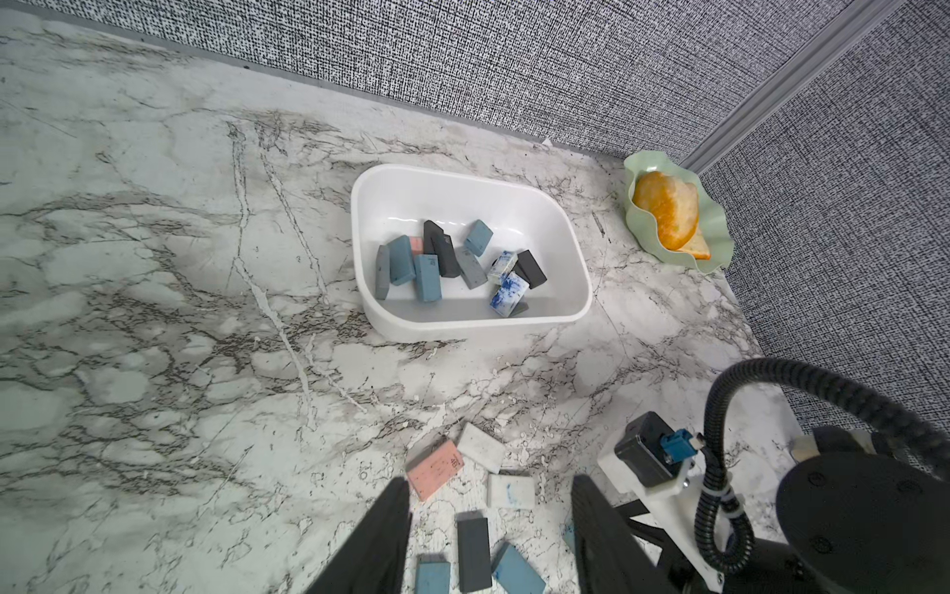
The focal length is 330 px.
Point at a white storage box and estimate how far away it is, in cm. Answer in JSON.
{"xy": [401, 194], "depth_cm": 33.9}
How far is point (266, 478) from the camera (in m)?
0.233
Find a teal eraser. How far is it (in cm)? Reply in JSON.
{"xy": [427, 263], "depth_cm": 32.8}
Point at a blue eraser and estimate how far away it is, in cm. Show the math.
Pixel: (401, 248)
Endpoints: (396, 238), (404, 283)
Size in pixels = sqrt((404 - 396)**2 + (283 - 238)**2) = 46 px
Physical size ~ 4.5 cm
Distance = focal length * physical size / size in pixels = 330 * 4.5 / 46 = 32.3 cm
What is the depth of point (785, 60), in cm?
57.7
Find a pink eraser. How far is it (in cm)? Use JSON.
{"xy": [437, 469], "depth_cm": 27.3}
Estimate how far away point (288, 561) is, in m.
0.221
